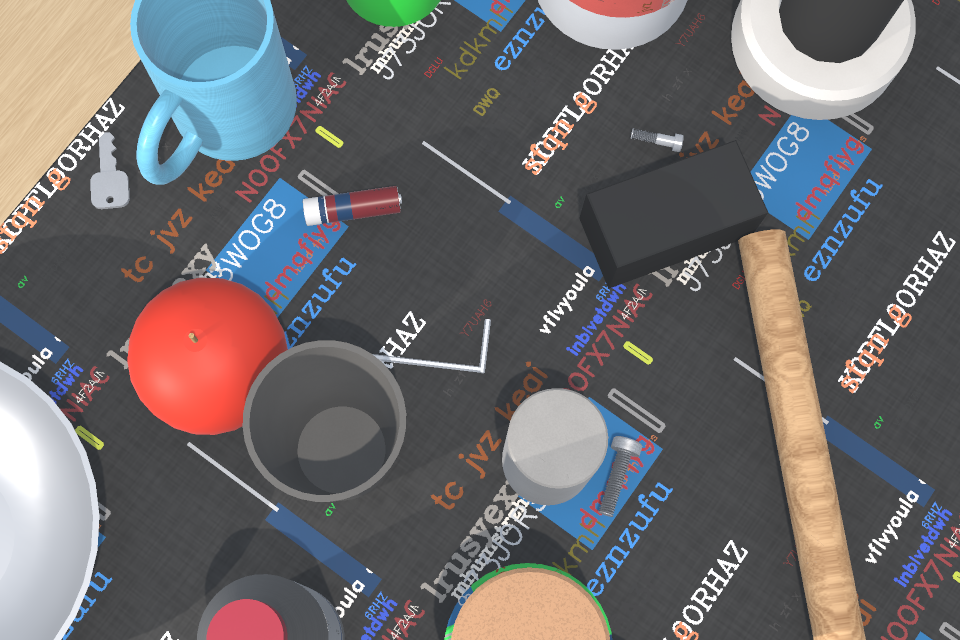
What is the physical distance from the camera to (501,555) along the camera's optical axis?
70.5cm

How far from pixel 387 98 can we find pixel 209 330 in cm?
17.9

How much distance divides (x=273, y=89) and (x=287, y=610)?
26.5 centimetres

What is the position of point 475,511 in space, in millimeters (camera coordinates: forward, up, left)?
(709, -97, 2)

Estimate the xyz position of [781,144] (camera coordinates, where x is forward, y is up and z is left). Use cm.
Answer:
(75.7, 9.5, -16.3)

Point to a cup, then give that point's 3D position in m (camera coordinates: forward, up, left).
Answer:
(324, 421), at (0.715, -0.052, 0.079)

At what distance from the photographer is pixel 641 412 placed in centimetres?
72.3

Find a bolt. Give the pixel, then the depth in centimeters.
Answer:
(618, 471), 70.5 centimeters

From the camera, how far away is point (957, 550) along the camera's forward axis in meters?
0.709

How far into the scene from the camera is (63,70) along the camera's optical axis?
165.0 cm

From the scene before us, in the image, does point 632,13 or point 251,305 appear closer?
point 251,305

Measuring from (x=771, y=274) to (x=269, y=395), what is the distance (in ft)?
0.858

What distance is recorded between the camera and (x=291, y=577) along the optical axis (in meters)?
0.700

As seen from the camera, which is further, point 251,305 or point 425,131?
point 425,131

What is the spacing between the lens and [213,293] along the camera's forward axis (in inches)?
26.27

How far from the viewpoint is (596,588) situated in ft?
2.302

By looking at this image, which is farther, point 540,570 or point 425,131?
point 425,131

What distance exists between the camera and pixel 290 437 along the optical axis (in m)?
0.695

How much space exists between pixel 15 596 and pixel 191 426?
0.414 ft
